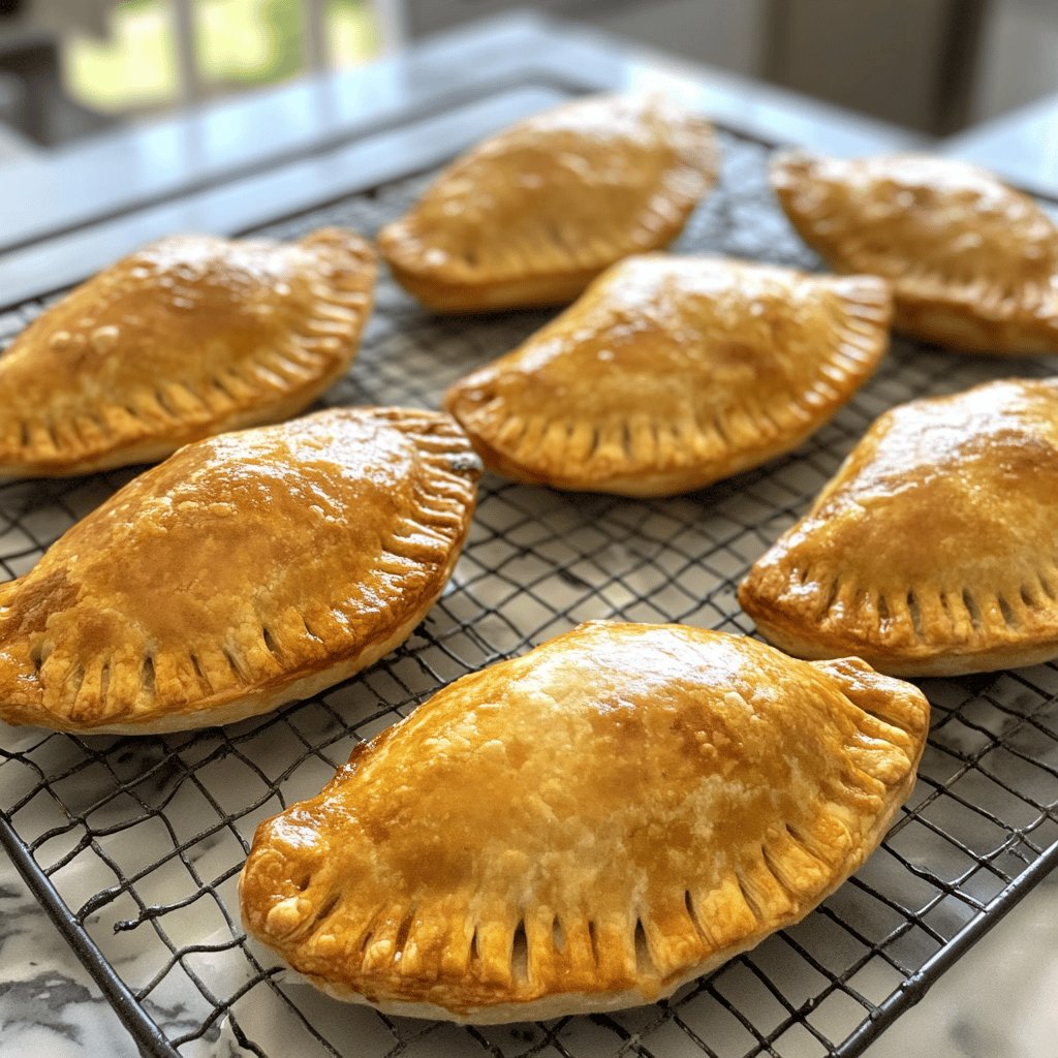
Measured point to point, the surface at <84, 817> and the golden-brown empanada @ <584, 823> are 11.8 cm apart.
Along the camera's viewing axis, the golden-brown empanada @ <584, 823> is 37.4 cm out.
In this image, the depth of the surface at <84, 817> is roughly 41.7 cm.
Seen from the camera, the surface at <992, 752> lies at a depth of 43.6 cm.
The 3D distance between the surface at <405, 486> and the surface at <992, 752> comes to 15.6 cm.
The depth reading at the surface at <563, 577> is 49.7 cm.
